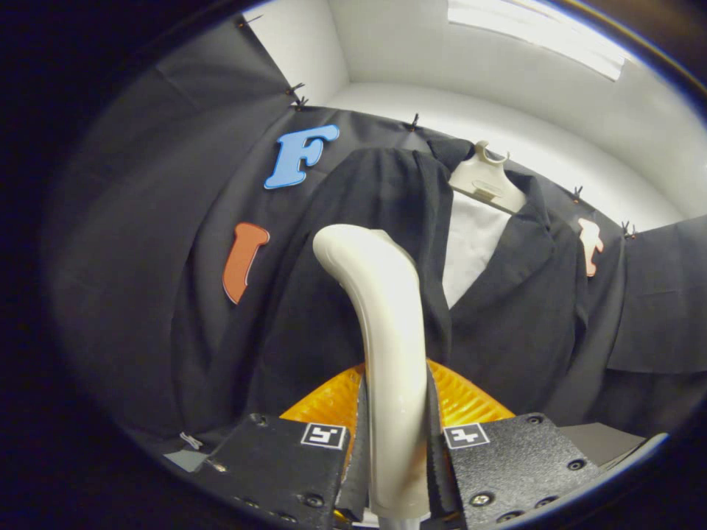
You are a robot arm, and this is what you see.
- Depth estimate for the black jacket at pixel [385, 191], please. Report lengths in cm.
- 24.6 centimetres.
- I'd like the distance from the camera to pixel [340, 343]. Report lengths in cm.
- 20.0 centimetres.
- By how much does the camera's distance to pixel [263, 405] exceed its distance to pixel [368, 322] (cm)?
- 6.5 centimetres.
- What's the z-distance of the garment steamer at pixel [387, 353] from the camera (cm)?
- 10.9 centimetres.
